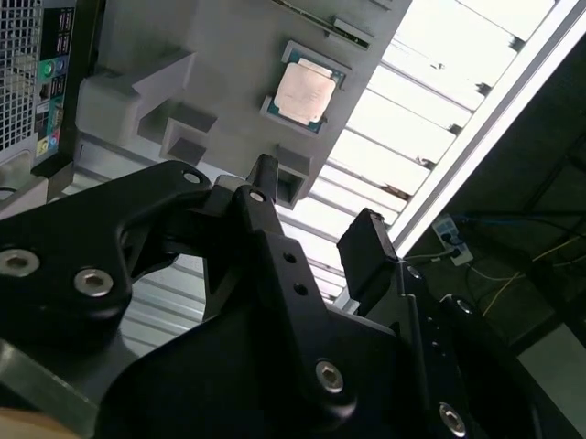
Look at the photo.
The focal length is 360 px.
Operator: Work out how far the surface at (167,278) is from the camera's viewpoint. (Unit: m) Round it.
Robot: Close to 0.44 m.
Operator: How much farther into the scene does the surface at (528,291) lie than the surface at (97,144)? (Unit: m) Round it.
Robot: 1.14 m.
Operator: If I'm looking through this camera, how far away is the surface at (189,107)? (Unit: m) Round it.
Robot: I'd estimate 0.32 m.
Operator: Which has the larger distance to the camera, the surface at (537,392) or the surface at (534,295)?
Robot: The surface at (534,295) is deeper.
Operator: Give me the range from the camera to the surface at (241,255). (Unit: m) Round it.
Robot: I'd estimate 0.10 m.
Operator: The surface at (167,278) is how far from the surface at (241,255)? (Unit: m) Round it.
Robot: Straight line: 0.38 m.
